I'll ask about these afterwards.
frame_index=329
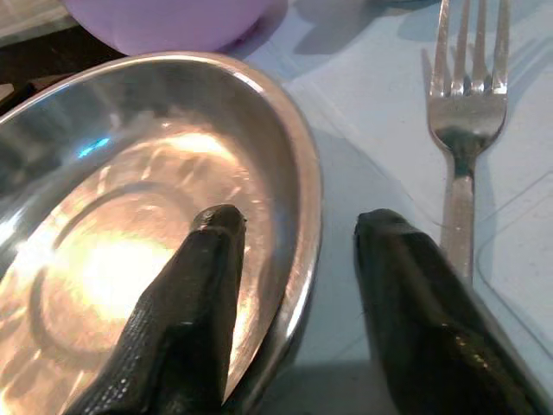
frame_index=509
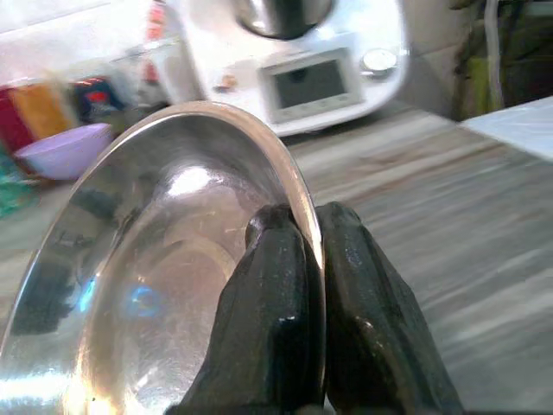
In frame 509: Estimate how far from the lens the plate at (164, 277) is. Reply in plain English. Estimated at 6.3 inches.
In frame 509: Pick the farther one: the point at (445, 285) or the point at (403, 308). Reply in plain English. The point at (445, 285), it's more distant.
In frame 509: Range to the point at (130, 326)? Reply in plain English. It's 6.3 inches away.
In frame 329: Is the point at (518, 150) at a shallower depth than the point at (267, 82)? yes
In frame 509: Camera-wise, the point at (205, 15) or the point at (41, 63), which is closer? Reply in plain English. The point at (205, 15) is closer.
